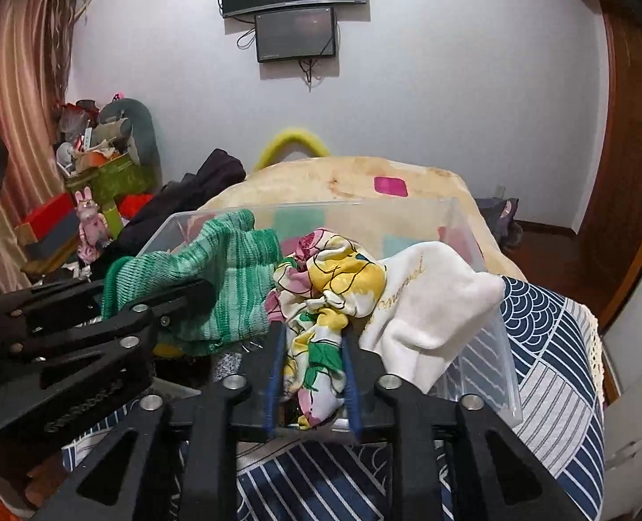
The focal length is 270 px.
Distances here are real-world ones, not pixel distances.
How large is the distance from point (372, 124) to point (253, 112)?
2.121ft

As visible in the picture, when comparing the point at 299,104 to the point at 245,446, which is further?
the point at 299,104

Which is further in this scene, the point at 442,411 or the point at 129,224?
the point at 129,224

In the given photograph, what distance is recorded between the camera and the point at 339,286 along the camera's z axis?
0.379ft

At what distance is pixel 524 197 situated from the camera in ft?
4.670

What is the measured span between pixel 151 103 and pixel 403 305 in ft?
6.093

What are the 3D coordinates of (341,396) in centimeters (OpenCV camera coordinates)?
(0.8, 4.9, 9.0)

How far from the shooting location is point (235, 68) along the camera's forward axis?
115.2 cm

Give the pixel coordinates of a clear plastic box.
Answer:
(462, 235)

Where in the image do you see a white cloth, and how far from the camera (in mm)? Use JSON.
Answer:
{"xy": [427, 307], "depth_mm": 121}

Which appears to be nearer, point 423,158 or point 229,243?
point 229,243

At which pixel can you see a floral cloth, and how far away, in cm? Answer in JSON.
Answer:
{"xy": [329, 290], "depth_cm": 11.6}

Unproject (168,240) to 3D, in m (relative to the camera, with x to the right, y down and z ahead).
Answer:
(-0.141, -0.019, 0.226)

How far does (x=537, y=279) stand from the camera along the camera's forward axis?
46.79 inches

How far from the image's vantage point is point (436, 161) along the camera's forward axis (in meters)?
1.391

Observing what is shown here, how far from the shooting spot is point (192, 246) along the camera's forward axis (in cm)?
13.9

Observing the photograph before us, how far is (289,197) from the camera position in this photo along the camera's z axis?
21.88 inches

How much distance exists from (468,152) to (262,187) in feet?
4.285

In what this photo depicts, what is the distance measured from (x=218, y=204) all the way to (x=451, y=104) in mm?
1313

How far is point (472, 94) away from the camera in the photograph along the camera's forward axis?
111.1 centimetres
